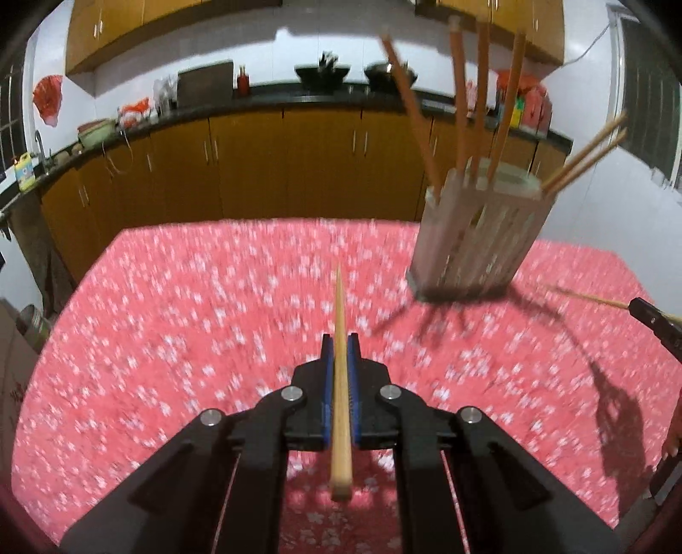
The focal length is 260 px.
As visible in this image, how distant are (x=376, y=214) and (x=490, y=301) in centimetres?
126.2

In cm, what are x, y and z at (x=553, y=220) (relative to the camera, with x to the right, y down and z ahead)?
(163.6, -43.7, 147.7)

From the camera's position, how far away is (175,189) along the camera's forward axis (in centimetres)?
120.0

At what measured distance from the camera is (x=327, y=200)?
1.39 m

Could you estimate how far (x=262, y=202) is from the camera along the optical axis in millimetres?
1348

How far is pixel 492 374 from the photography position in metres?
0.20

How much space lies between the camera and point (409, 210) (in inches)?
57.91

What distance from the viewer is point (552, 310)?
26.4 centimetres

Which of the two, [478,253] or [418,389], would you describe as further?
[478,253]

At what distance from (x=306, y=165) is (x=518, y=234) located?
47.21 inches

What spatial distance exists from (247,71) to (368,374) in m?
1.90

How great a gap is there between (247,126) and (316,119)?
336 mm

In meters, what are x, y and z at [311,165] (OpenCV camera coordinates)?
(-0.145, -0.569, 1.237)

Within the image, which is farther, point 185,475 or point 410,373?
point 410,373

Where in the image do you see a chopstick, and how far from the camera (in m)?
[340, 383], 0.086 m

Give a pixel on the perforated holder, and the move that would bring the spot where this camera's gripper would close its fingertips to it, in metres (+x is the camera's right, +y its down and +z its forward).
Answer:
(473, 238), offset (0.122, -0.070, 0.084)

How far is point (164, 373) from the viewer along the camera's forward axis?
0.18 m

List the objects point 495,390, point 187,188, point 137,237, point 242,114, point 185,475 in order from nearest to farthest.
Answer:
1. point 185,475
2. point 495,390
3. point 137,237
4. point 242,114
5. point 187,188

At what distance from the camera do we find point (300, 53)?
1.21 m

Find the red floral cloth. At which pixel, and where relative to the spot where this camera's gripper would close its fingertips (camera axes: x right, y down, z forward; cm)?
[171, 341], offset (-16.4, 2.7, 8.1)
